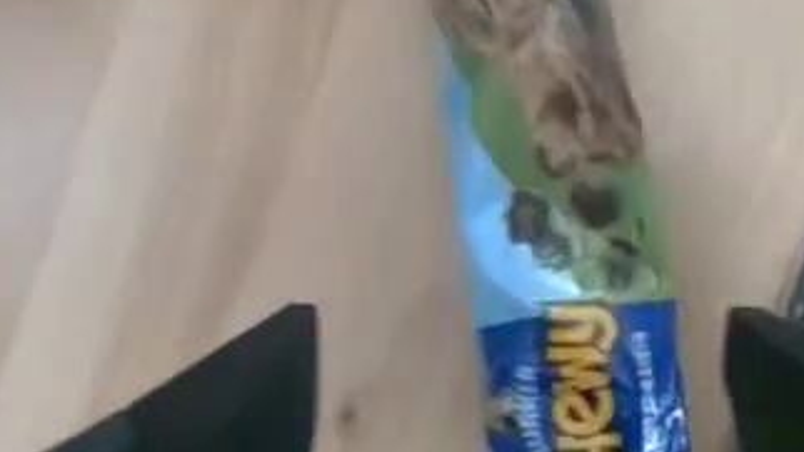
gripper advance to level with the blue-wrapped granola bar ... 0.023 metres
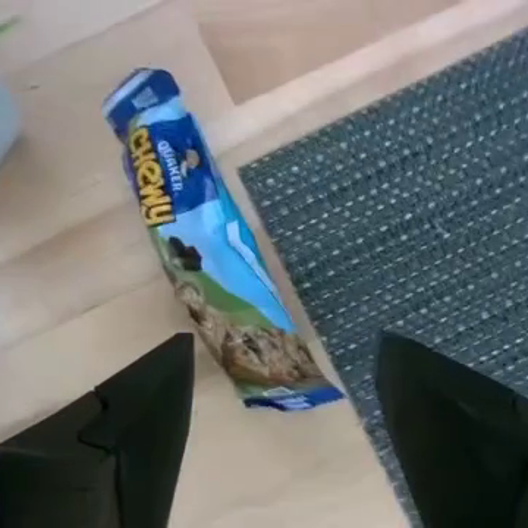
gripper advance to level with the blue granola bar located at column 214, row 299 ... 0.047 metres
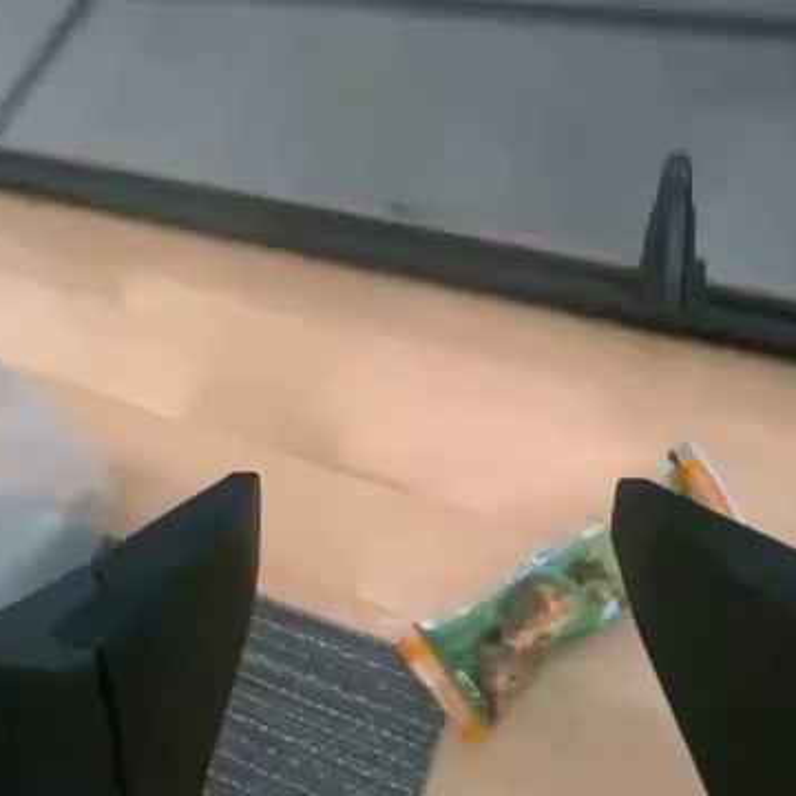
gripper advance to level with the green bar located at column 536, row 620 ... 0.115 metres
